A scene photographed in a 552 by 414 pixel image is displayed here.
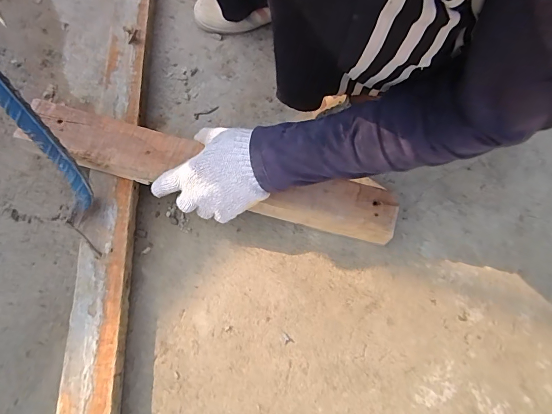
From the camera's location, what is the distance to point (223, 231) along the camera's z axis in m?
0.49

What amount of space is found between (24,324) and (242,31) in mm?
525

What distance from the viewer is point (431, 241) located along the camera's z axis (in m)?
0.49

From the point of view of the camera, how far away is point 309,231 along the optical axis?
48.7 centimetres

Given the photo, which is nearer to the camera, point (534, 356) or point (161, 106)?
point (534, 356)

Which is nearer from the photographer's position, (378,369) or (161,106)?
(378,369)

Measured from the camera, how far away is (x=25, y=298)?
45.5cm

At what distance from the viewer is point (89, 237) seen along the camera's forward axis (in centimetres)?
44.8

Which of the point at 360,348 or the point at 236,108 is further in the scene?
the point at 236,108

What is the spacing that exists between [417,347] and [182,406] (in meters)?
0.28

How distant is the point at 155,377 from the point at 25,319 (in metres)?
0.18

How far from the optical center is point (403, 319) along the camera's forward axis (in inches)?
17.84

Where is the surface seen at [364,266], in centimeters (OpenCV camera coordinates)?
(11.3, 7.6, 47.6)

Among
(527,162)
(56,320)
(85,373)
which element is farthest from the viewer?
(527,162)

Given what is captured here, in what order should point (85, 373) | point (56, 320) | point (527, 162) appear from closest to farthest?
point (85, 373) < point (56, 320) < point (527, 162)

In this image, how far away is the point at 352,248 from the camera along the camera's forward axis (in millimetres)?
483

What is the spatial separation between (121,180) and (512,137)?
16.90 inches

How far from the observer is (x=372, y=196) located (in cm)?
46.0

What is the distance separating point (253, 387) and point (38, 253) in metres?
0.33

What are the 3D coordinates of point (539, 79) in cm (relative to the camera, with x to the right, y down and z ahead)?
(16.1, -7.8, 22.8)

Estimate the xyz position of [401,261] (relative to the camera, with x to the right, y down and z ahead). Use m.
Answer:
(0.160, 0.070, 0.478)

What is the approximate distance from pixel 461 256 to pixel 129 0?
61.8 centimetres

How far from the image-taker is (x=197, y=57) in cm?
58.3
